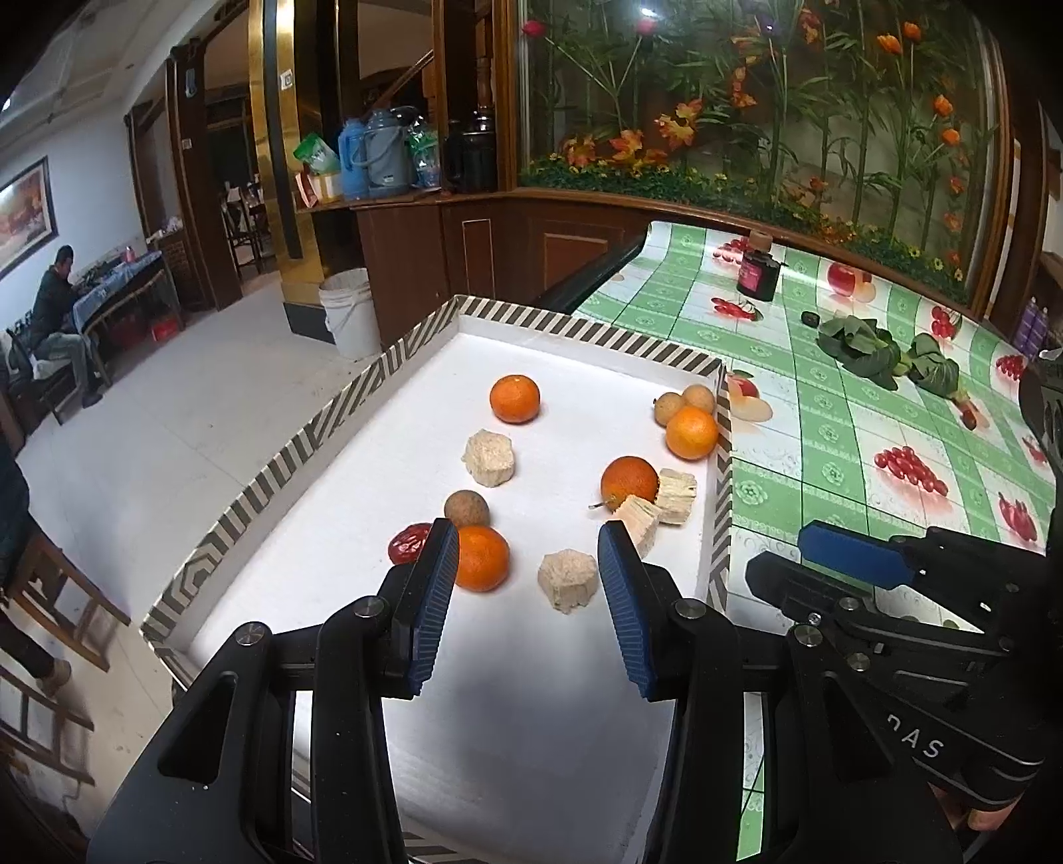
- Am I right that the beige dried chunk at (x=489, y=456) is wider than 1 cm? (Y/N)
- Y
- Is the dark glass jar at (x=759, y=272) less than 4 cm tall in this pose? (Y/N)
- N
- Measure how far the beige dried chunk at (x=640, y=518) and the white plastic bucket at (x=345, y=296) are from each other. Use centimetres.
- That's roughly 181.9 cm.
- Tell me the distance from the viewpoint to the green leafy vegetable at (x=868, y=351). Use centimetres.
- 34.2 cm from the camera.
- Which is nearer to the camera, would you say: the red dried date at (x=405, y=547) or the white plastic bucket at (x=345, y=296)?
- The nearer one is the red dried date.
